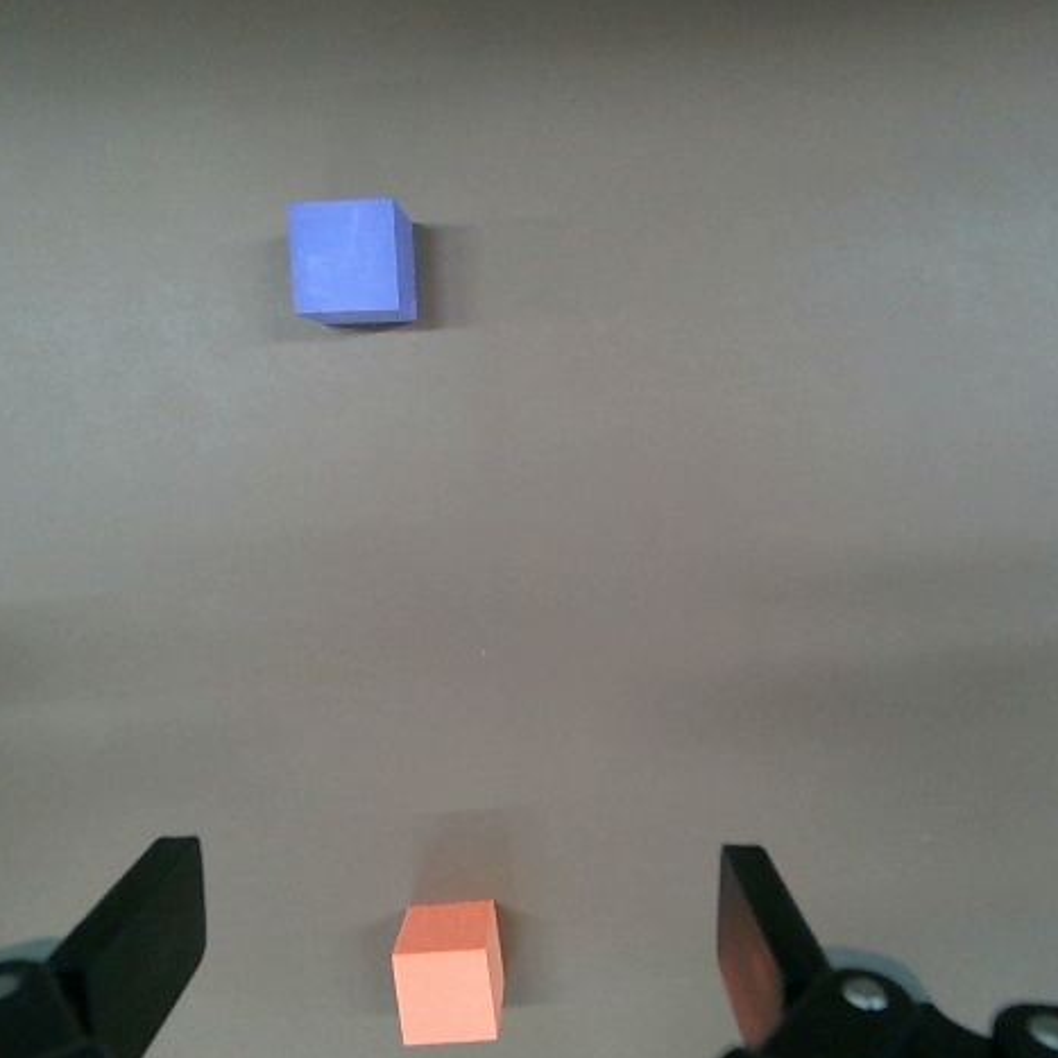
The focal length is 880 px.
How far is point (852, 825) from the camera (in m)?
0.580
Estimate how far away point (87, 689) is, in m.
0.587
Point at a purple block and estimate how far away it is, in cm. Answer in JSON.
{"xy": [350, 257], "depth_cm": 48.2}
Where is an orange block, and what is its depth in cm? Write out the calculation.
Pixel: (449, 975)
Edge pixels: (392, 977), (503, 970)
Apparent span = √((503 - 392)² + (977 - 970)²) = 111 px
True span ≈ 7.1 cm
Distance = focal length · true span / apparent span = 880 · 7.1 / 111 = 56.3 cm
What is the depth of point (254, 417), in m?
0.558
